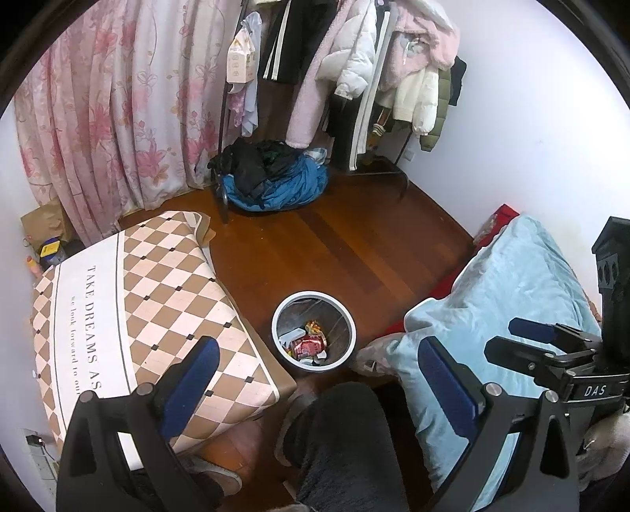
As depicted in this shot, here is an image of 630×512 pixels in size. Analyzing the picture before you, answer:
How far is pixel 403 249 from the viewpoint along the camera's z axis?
1.394m

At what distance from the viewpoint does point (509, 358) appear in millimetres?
107

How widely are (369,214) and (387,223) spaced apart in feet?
0.430

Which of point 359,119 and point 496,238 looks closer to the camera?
point 496,238

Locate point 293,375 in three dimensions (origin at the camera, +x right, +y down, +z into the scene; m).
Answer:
(-0.086, 0.393, 0.819)

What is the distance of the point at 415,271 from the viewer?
1.305m

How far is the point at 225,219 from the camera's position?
3.843ft

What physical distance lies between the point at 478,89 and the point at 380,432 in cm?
191.8

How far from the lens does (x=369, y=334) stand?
1.001 metres

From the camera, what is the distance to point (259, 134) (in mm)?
1311

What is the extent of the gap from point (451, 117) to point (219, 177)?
1616mm

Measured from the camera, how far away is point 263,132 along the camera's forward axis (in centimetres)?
131.1

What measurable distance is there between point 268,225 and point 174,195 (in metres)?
0.626

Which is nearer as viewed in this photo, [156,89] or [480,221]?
[156,89]

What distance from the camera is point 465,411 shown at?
0.203 feet

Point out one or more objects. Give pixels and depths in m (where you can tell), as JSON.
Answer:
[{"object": "white round trash bin", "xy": [314, 366]}, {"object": "red can", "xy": [309, 345], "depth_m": 0.772}, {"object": "checkered cloth", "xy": [130, 299], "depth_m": 0.414}, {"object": "light blue blanket", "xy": [512, 299], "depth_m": 0.548}]

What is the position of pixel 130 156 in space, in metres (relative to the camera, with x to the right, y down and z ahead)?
(-0.919, -0.547, 0.833)

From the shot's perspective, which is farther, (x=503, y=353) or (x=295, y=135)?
(x=295, y=135)
